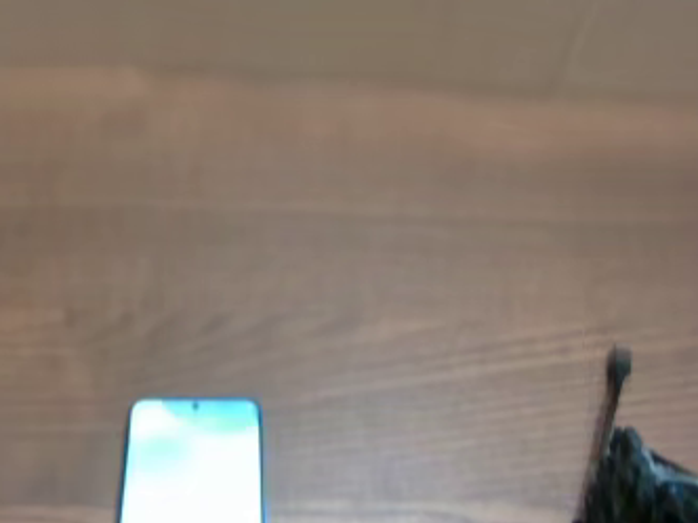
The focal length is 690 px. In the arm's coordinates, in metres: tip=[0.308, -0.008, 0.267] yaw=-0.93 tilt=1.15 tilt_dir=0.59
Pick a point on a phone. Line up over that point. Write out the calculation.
Phone: pixel (192, 488)
Going straight down, the gripper lands: below the image
Gap right in the image ≈ -0.014 m
Gap up in the image ≈ 0.093 m
Image right, in the arm's axes = (cos(yaw), sin(yaw)) = (cos(-0.93), sin(-0.93)) = (0.598, -0.802)
Image up, in the arm's axes = (-sin(yaw), cos(yaw)) = (0.802, 0.598)
Move = gap right * image right + gap up * image up = -0.014 * (0.598, -0.802) + 0.093 * (0.802, 0.598) = (0.066, 0.067) m
New position = tip + move = (0.308, -0.008) + (0.066, 0.067) = (0.374, 0.059) m
Distance to move = sqrt(0.066^2 + 0.067^2) = 0.094 m
Lined up to begin with (within 0.02 m)? 0.094 >= 0.02, so no
